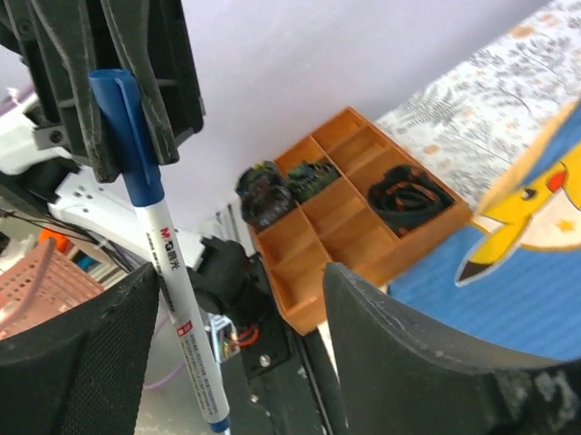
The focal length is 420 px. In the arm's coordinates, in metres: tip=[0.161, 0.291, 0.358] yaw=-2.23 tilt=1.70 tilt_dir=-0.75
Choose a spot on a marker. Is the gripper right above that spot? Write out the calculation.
Marker: at (115, 88)
Going straight down, the gripper lands at: (243, 268)
Error right in the picture ≈ 0.006 m, ignoring height (the point only appears left of the landing spot because of the viewpoint)
Error up in the picture ≈ 0.011 m
Picture right, in the arm's axes = (cos(yaw), sin(yaw)) = (cos(-2.23), sin(-2.23)) = (-0.612, -0.790)
Picture up, in the arm's axes = (-sin(yaw), cos(yaw)) = (0.790, -0.612)
Move = error right * picture right + error up * picture up = 0.006 * (-0.612, -0.790) + 0.011 * (0.790, -0.612) = (0.005, -0.011) m
Goal = tip + move = (0.161, 0.291) + (0.005, -0.011) = (0.166, 0.280) m
Length of the move = sqrt(0.005^2 + (-0.011)^2) = 0.012 m
Lined up (within 0.02 m)? 0.012 < 0.02, so yes
